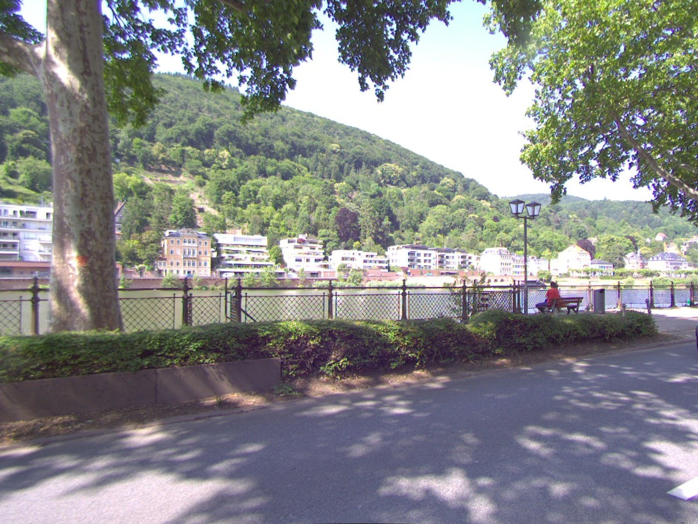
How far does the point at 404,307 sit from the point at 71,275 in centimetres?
791

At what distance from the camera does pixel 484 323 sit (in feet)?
24.7

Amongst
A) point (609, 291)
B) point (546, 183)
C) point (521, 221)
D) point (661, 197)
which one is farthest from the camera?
point (661, 197)

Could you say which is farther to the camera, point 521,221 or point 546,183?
point 546,183

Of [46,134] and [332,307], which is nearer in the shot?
[46,134]

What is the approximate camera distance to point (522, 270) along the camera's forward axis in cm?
1368

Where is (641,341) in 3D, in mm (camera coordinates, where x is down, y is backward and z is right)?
(1746, -9481, 6674)

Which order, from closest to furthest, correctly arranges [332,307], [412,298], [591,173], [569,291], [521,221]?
[332,307] < [412,298] < [521,221] < [569,291] < [591,173]

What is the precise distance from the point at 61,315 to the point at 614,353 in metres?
9.57

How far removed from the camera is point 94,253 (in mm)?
6151

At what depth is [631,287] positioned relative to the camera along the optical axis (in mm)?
21353

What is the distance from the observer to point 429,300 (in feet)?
40.6

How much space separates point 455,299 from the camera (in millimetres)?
15270

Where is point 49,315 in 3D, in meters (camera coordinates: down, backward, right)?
(0.70, -5.98, -4.04)

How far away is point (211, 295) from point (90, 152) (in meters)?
4.70

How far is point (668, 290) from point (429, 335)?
21.8m

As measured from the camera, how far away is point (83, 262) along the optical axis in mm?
6052

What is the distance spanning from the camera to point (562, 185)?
23832mm

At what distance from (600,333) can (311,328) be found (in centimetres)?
706

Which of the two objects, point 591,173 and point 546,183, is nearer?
point 546,183

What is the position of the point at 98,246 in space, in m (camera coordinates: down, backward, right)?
(-0.20, -6.18, -3.49)

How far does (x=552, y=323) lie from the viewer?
8487mm

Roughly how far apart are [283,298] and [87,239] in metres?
4.69
